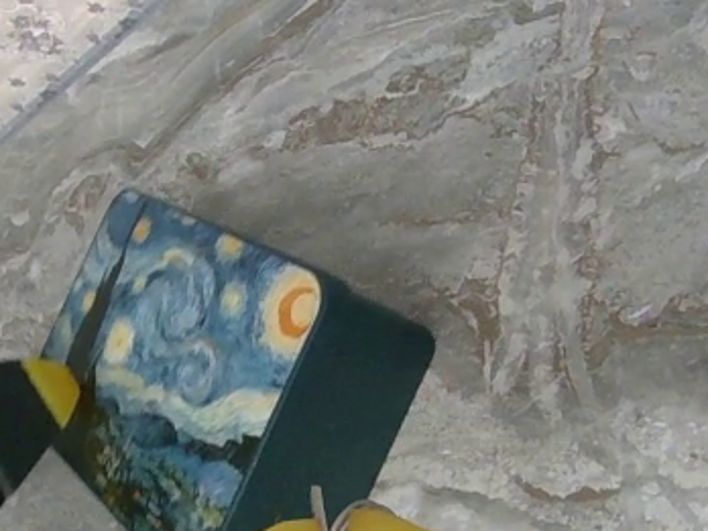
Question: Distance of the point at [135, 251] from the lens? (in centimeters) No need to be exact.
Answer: 37

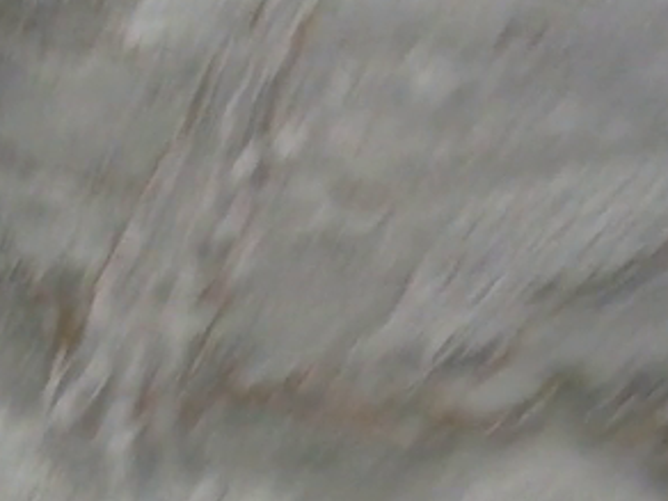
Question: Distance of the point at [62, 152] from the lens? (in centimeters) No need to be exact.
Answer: 30

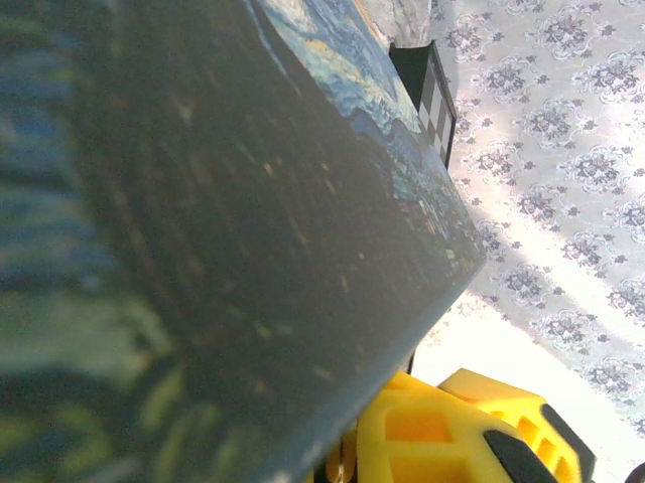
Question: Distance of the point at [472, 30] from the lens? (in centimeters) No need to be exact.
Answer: 54

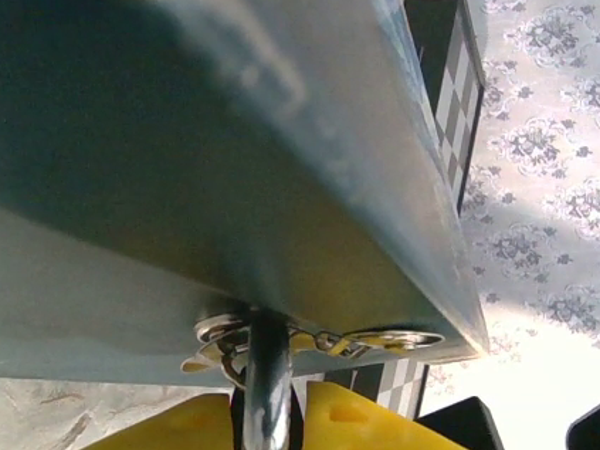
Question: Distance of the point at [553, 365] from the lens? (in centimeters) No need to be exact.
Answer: 60

